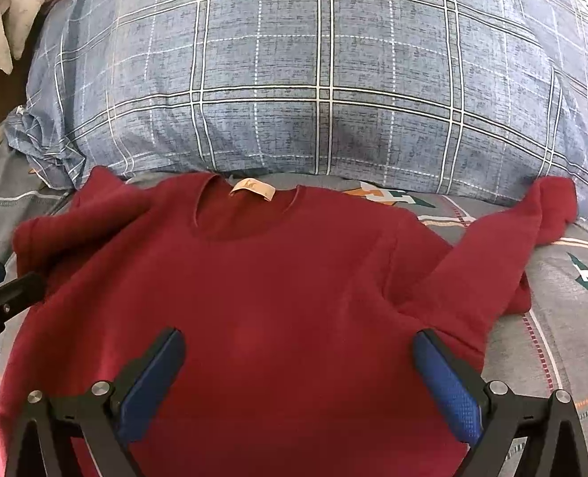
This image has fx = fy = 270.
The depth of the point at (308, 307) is 13.6 cm.
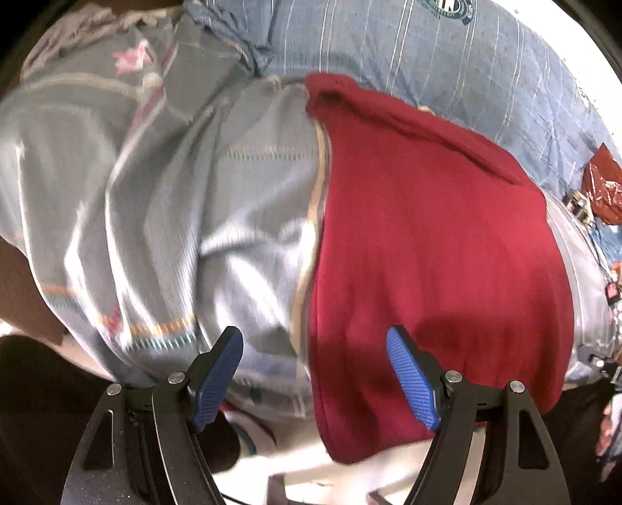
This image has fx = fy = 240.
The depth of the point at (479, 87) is 25.3 cm.
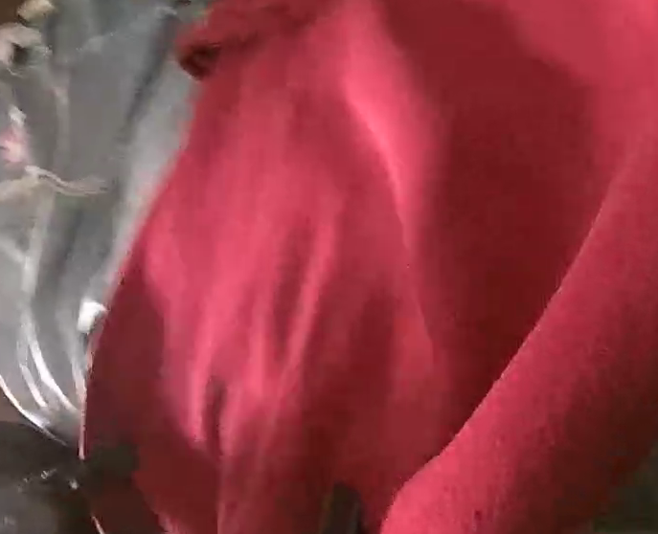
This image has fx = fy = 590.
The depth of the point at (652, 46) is 14.5 cm.
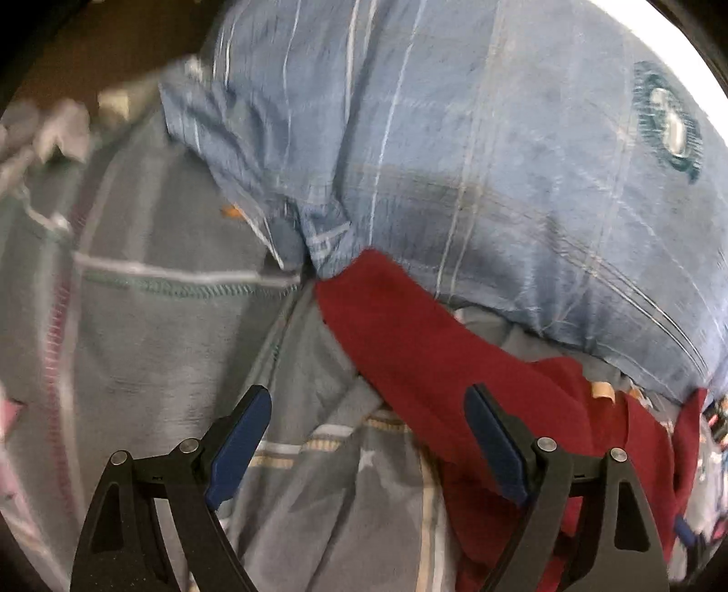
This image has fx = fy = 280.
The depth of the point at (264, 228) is 20.1 cm.
